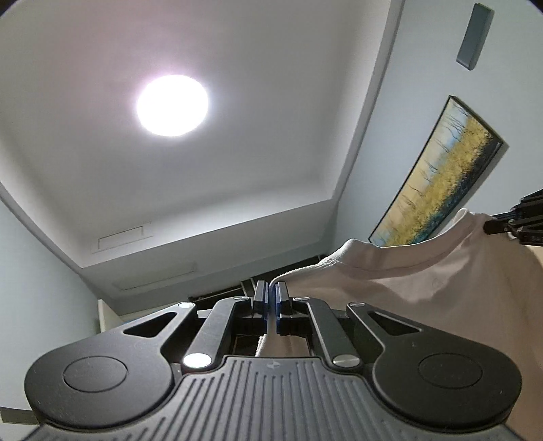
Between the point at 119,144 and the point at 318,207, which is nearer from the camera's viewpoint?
the point at 119,144

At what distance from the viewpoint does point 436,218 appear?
1458 mm

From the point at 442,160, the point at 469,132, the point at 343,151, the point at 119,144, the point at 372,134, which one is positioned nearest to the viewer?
the point at 469,132

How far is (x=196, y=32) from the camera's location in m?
1.207

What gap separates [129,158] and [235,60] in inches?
42.91

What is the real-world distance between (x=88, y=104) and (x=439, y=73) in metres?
2.292

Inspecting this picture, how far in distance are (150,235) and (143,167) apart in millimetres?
689

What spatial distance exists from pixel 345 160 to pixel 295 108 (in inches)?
26.23

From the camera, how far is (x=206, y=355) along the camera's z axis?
6.2 cm

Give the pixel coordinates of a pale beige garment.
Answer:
(441, 282)

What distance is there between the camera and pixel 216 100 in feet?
5.412

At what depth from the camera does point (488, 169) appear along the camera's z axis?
0.996 m

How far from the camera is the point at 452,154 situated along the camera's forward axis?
120.6 cm

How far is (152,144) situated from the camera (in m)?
1.723

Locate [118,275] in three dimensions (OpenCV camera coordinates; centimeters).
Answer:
(-164.2, 51.4, 231.9)

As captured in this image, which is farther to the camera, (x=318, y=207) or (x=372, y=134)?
(x=318, y=207)

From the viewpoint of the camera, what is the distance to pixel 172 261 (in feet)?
8.037

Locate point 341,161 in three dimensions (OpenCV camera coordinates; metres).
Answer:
(0.643, -0.626, 2.292)
